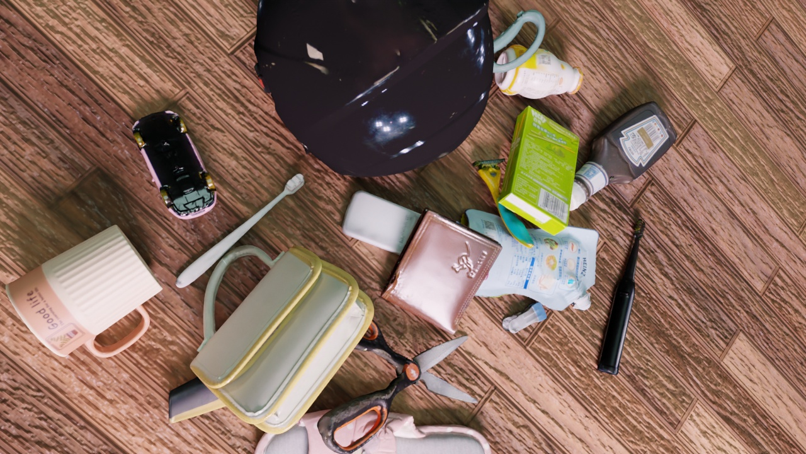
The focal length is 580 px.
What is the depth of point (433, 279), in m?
0.65
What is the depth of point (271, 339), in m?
0.54
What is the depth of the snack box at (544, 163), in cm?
71.9
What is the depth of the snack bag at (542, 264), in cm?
72.3
